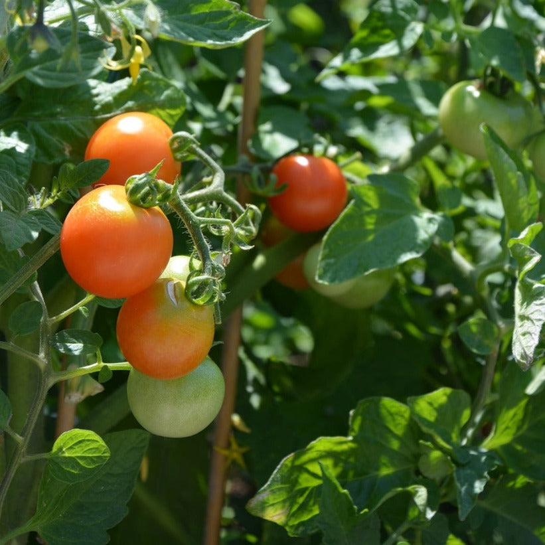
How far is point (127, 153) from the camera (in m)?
0.681
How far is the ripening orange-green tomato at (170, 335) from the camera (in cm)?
62.4
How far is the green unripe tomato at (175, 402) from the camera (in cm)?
64.9
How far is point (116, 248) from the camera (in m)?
0.609
